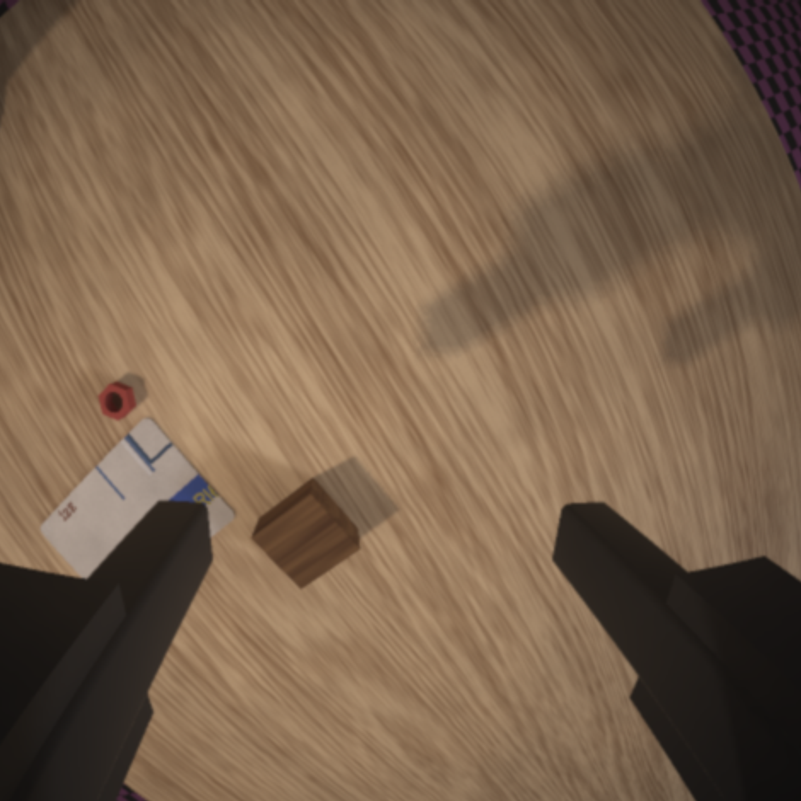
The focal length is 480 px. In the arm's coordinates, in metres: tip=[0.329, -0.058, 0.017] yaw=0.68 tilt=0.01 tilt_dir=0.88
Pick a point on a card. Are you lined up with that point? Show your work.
Card: at (126, 496)
Going straight down, the gripper lands at: (369, 444)
Gap right in the image ≈ -0.101 m
Gap up in the image ≈ -0.025 m
Image right, in the arm's axes = (cos(yaw), sin(yaw)) = (cos(0.68), sin(0.68)) = (0.778, 0.629)
Image up, in the arm's axes = (-sin(yaw), cos(yaw)) = (-0.629, 0.778)
Move = gap right · image right + gap up · image up = -0.101 · (0.778, 0.629) + (-0.025) · (-0.629, 0.778) = (-0.063, -0.083) m
New position = tip + move = (0.329, -0.058) + (-0.063, -0.083) = (0.266, -0.141) m
Length of the move = √((-0.063)² + (-0.083)²) = 0.104 m
Lined up (within 0.02 m)? 0.104 ≥ 0.02, so no
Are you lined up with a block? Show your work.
Block: at (307, 534)
Going straight down, the gripper lands at: (369, 444)
Gap right in the image ≈ -0.023 m
Gap up in the image ≈ -0.029 m
Image right, in the arm's axes = (cos(yaw), sin(yaw)) = (cos(0.68), sin(0.68)) = (0.778, 0.629)
Image up, in the arm's axes = (-sin(yaw), cos(yaw)) = (-0.629, 0.778)
Move = gap right · image right + gap up · image up = -0.023 · (0.778, 0.629) + (-0.029) · (-0.629, 0.778) = (0.000, -0.037) m
New position = tip + move = (0.329, -0.058) + (0.000, -0.037) = (0.329, -0.095) m
Length of the move = √(0.000² + (-0.037)²) = 0.037 m
Lined up (within 0.02 m)? 0.037 ≥ 0.02, so no
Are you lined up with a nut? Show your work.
Nut: at (108, 401)
Going straight down, the gripper lands at: (369, 444)
Gap right in the image ≈ -0.103 m
Gap up in the image ≈ 0.017 m
Image right, in the arm's axes = (cos(yaw), sin(yaw)) = (cos(0.68), sin(0.68)) = (0.778, 0.629)
Image up, in the arm's axes = (-sin(yaw), cos(yaw)) = (-0.629, 0.778)
Move = gap right · image right + gap up · image up = -0.103 · (0.778, 0.629) + 0.017 · (-0.629, 0.778) = (-0.091, -0.052) m
New position = tip + move = (0.329, -0.058) + (-0.091, -0.052) = (0.238, -0.110) m
Length of the move = √((-0.091)² + (-0.052)²) = 0.105 m
Lined up (within 0.02 m)? 0.105 ≥ 0.02, so no
